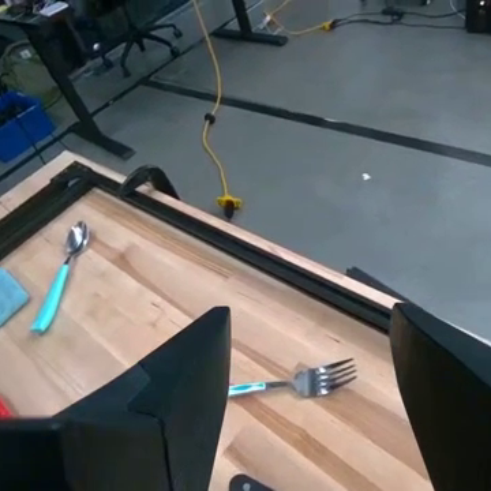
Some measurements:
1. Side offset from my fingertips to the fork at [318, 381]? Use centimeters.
right: 3.9 centimeters
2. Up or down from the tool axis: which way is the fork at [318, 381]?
down
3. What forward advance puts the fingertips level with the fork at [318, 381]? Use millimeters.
261 millimeters
